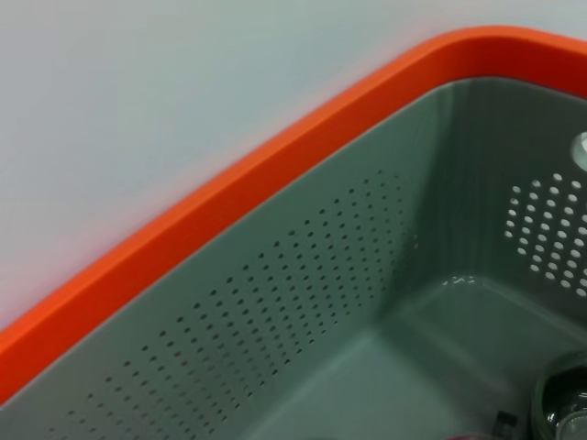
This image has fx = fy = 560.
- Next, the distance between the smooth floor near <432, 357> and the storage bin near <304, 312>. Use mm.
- 99mm
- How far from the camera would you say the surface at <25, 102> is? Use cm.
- 18.5cm
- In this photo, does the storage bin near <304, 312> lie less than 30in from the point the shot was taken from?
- Yes
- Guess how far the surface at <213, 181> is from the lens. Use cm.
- 24.4cm
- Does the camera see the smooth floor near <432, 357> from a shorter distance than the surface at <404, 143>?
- No
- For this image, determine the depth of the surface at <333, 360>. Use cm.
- 37.4cm
